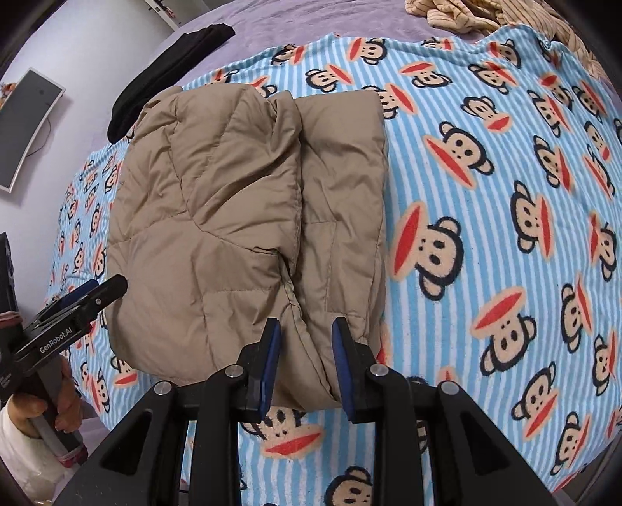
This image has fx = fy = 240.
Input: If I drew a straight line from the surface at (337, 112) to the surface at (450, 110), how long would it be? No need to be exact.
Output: 196 millimeters
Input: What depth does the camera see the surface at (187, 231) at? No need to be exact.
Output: 150 millimeters
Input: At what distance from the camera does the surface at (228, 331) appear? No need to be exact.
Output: 131 millimeters
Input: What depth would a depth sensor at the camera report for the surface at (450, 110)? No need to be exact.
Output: 218 millimeters
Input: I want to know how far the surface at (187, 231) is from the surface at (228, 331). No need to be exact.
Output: 74 millimeters
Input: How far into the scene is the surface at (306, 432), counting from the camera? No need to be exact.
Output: 179 millimeters
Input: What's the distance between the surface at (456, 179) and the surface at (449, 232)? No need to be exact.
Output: 64 millimeters
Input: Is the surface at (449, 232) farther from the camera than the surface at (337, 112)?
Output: yep
